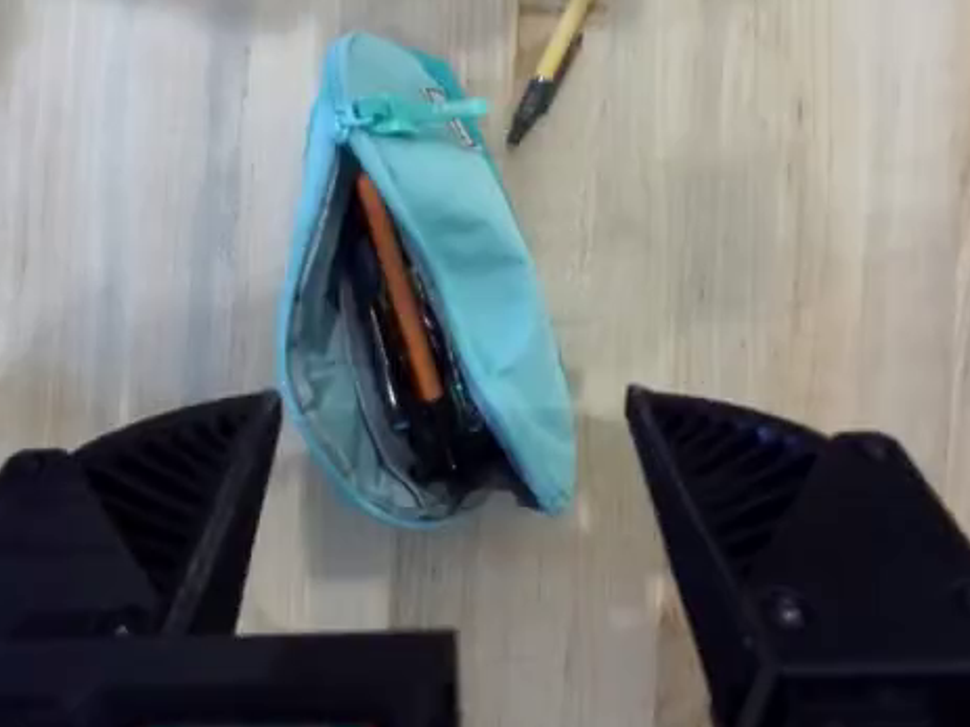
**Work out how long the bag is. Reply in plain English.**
20.9cm end to end.

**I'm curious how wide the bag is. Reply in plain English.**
Best guess: 10.8cm.

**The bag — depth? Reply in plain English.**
It's about 31.1cm away.

